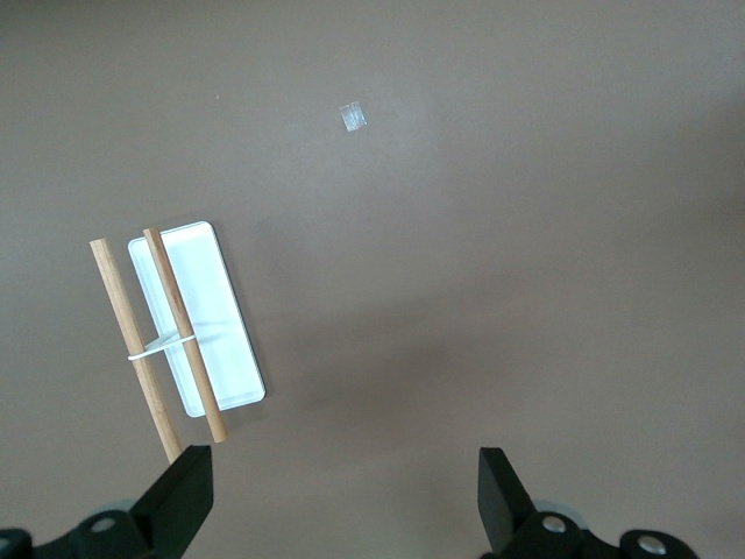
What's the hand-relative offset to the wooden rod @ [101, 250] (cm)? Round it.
left: 25 centimeters, up: 7 centimeters and forward: 27 centimeters

